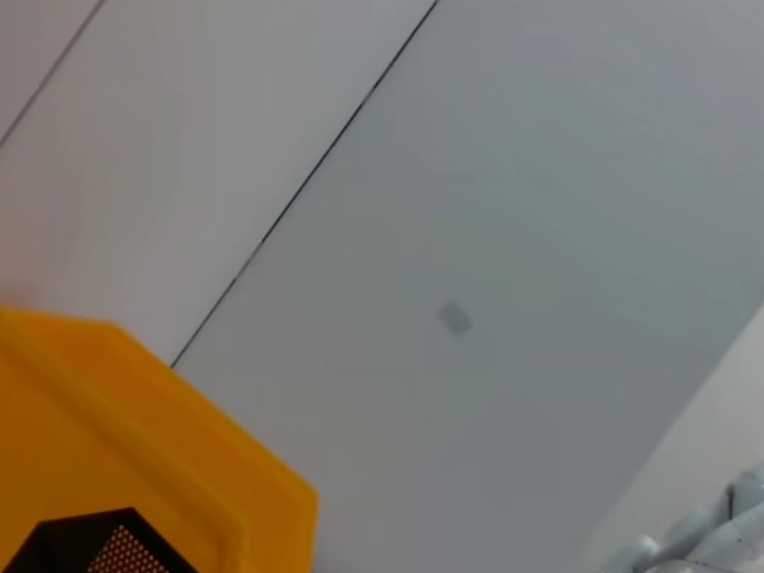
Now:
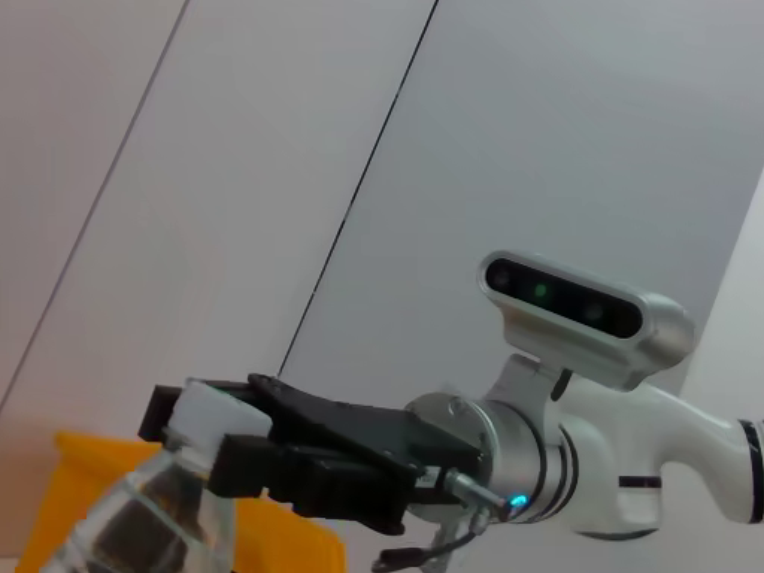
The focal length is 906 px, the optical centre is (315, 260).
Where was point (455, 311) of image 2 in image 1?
[482, 218]
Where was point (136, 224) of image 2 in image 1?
[139, 46]
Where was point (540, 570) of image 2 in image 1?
[506, 521]
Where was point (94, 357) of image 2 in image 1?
[53, 204]
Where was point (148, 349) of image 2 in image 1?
[121, 202]
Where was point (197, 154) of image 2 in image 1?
out of view
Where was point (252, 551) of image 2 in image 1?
[224, 524]
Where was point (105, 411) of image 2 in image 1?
[55, 267]
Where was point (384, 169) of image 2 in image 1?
[437, 27]
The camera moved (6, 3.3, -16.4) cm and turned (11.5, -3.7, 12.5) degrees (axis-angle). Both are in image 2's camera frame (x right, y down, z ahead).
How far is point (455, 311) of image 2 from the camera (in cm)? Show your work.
Same point in image 1: (482, 218)
Lens distortion: small
With the camera's turn undone = (482, 218) rotated by (-11.5, 3.7, -12.5) degrees = (551, 358)
Disparity in x = 551 - 455 = 96 px
Pixels from centre = 551 - 315 = 236 px
Depth = (focal length * move right - pixels from centre * move ahead) / disparity = (906 * 6 - 236 * (-16.4)) / 96 = (5436 - (-3870.4)) / 96 = 9306.4 / 96 = 96.9 cm
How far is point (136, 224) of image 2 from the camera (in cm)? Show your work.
Same point in image 1: (139, 46)
Lens distortion: small
With the camera's turn undone = (139, 46) rotated by (-11.5, 3.7, -12.5) degrees = (181, 267)
Disparity in x = 181 - 136 = 45 px
Pixels from centre = 181 - 315 = -134 px
Depth = (focal length * move right - pixels from centre * move ahead) / disparity = (906 * 6 - (-134) * (-16.4)) / 45 = (5436 - 2197.6) / 45 = 3238.4 / 45 = 72.0 cm
